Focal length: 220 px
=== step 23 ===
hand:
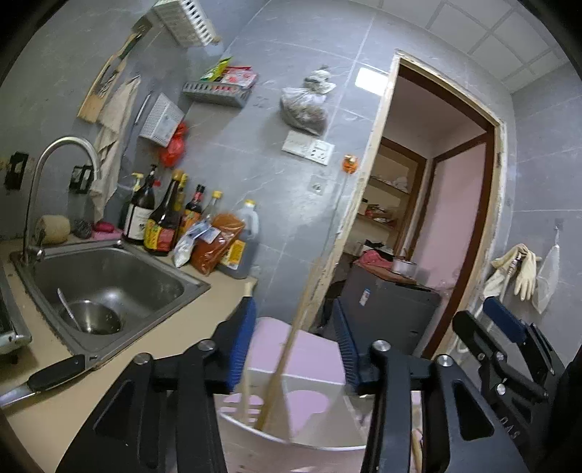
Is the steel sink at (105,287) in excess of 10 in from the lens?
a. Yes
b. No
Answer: a. Yes
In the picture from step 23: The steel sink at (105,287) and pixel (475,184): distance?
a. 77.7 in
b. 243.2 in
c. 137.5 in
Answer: a. 77.7 in
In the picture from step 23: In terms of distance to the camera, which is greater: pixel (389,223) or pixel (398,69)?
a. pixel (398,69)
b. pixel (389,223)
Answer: b. pixel (389,223)
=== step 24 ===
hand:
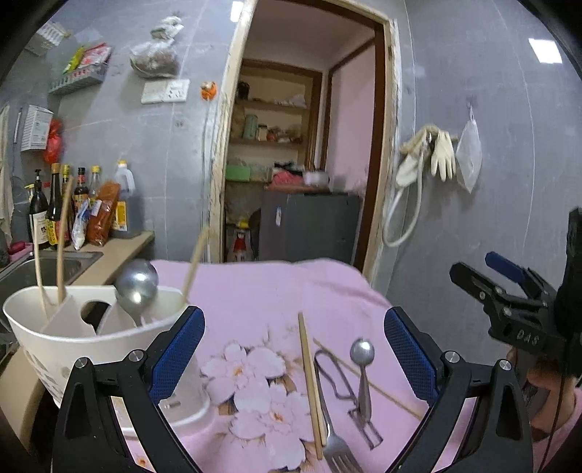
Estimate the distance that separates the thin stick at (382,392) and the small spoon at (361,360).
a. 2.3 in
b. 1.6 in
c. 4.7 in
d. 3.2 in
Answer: a. 2.3 in
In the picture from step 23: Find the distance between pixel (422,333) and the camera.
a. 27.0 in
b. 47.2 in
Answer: b. 47.2 in
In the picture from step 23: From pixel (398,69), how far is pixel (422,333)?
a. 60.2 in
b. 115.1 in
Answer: a. 60.2 in
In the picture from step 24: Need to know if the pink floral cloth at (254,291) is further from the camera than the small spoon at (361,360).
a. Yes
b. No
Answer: a. Yes
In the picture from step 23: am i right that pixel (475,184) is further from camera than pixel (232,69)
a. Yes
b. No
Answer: a. Yes
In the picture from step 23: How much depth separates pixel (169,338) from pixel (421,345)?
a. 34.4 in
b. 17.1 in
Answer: a. 34.4 in
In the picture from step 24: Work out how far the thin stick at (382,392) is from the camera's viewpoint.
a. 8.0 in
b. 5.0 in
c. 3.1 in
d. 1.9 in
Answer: a. 8.0 in
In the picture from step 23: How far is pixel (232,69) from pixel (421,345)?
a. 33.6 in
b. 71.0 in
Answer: b. 71.0 in
